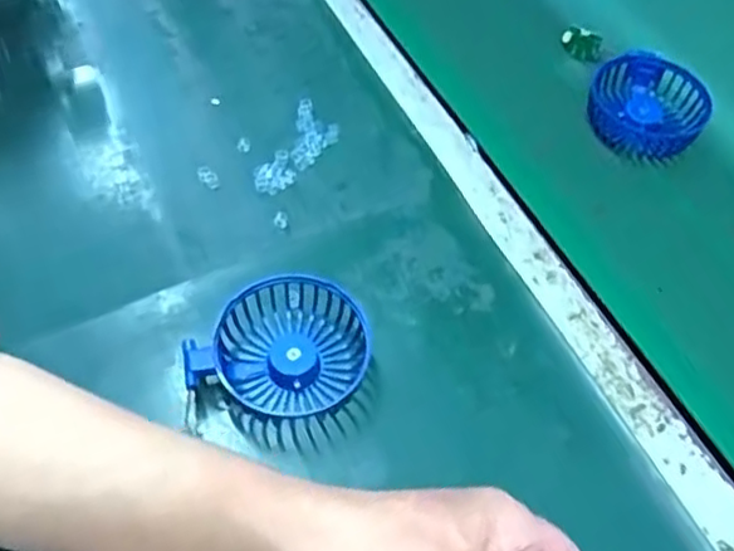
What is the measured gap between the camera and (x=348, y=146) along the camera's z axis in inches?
21.66

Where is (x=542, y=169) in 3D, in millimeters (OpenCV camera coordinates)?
(142, -86, 607)

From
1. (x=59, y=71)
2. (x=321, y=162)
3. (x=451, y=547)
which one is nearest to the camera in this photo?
(x=451, y=547)

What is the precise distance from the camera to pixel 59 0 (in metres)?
0.632

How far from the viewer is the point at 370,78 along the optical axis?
0.571 meters

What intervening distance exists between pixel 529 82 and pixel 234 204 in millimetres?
281

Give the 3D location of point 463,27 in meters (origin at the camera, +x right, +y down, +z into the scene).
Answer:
(0.086, -0.223, 0.673)

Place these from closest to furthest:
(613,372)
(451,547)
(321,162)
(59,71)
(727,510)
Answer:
(451,547)
(727,510)
(613,372)
(321,162)
(59,71)

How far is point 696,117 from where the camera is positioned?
0.579m

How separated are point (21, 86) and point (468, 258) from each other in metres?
0.365

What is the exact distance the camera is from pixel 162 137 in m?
0.556

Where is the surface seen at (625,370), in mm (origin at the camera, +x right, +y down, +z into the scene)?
(160, 59, 468)

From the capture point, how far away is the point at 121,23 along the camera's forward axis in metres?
0.617

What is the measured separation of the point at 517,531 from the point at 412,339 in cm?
18.6

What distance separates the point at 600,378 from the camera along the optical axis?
1.524 ft

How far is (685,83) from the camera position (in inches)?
23.34

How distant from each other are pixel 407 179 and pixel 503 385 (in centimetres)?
16.4

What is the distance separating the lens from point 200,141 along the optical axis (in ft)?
1.819

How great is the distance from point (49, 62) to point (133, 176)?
0.496 ft

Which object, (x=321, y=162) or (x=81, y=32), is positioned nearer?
(x=321, y=162)

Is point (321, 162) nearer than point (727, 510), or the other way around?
point (727, 510)

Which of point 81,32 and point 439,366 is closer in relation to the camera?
point 439,366

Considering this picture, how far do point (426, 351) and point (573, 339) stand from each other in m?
0.096
